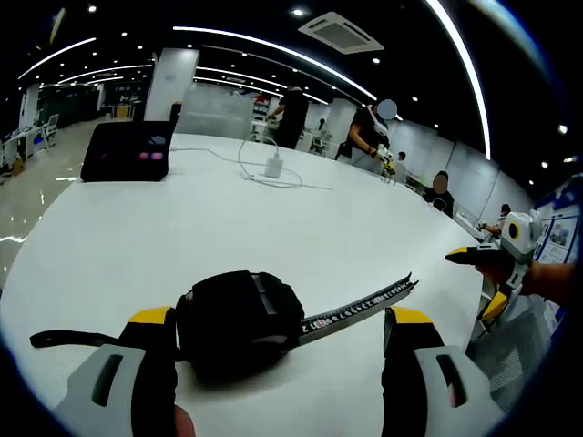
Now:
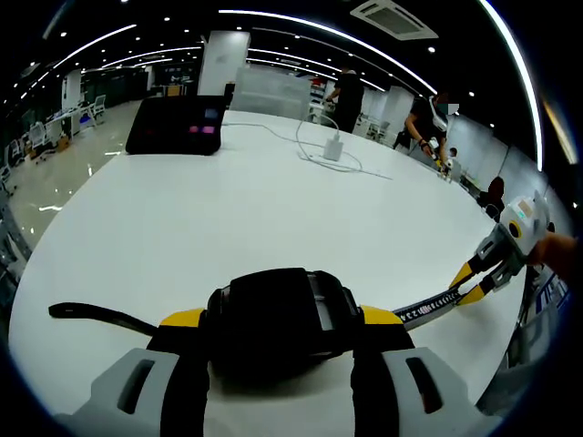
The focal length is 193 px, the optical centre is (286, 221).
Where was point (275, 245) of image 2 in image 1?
[225, 260]
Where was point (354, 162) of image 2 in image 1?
[295, 177]
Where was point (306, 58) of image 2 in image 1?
[251, 76]
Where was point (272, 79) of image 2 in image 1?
[217, 99]
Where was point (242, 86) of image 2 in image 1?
[188, 107]
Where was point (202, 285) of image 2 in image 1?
[165, 302]
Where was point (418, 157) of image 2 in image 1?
[361, 164]
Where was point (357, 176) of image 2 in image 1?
[298, 190]
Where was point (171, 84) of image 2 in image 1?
[120, 104]
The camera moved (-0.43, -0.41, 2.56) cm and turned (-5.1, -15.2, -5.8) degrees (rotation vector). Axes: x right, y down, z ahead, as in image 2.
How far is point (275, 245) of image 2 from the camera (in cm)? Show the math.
Match in image 1: (225, 260)
Lens distortion: small
Without the rotation = (225, 260) rotated by (5.1, 15.2, 5.8) degrees = (276, 237)
Shift in y = 237 − 245 = -8 px, too small to triangulate
Depth ≈ 21.9 cm
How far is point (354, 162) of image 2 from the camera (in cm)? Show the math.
Match in image 1: (295, 177)
Lens distortion: too large to triangulate
Depth ≈ 55.9 cm
